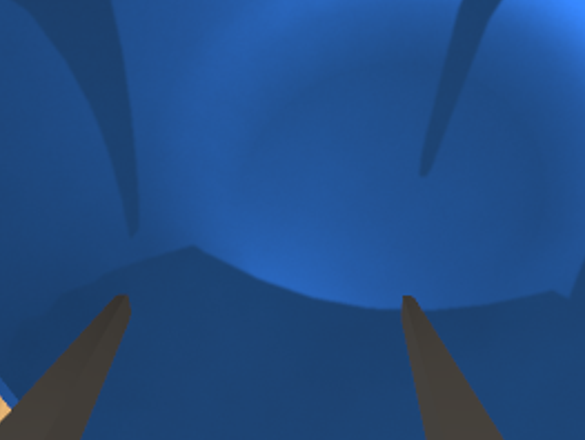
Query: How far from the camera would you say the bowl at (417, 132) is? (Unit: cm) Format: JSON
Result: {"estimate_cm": 12.4}
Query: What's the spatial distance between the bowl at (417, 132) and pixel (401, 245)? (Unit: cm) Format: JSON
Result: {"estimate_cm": 2.9}
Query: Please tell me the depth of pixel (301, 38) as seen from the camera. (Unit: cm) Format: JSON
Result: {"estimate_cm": 11.6}
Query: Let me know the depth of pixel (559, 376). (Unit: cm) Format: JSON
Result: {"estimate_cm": 14.3}
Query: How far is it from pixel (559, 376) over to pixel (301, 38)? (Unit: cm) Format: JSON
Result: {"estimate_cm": 10.6}
